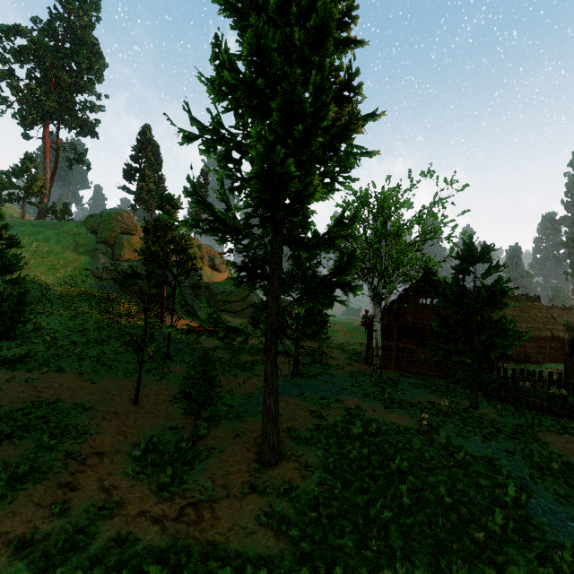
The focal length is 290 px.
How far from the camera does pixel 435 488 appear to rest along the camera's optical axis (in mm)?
8938

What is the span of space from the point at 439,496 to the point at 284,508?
4.61m

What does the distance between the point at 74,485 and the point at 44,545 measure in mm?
1999

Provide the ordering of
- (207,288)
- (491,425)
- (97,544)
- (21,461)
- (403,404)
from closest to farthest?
(97,544) < (21,461) < (491,425) < (403,404) < (207,288)

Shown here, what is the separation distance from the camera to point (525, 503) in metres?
8.06

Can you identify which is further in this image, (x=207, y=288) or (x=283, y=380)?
(x=207, y=288)

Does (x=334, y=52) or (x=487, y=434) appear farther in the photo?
(x=487, y=434)

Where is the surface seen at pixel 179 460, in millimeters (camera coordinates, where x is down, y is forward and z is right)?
(6269, 10367, -3871)

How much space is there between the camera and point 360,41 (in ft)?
33.1

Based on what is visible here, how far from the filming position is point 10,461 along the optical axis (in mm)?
9008

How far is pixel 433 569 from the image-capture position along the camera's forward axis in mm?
6523

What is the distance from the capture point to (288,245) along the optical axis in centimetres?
1090

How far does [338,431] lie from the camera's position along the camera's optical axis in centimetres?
1211

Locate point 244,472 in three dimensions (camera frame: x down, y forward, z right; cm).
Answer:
(652, 1010, -150)

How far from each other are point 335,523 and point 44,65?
6906cm

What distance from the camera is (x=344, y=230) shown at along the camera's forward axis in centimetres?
1210

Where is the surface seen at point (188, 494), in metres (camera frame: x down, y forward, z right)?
(6.40, 8.84, -3.03)

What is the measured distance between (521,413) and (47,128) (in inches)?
2677

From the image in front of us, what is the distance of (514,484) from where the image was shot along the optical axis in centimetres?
898

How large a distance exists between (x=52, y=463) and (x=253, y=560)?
7220 mm

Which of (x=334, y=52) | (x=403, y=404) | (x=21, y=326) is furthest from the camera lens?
(x=403, y=404)

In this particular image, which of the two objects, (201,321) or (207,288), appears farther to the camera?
(207,288)

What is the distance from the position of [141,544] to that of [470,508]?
8.90m
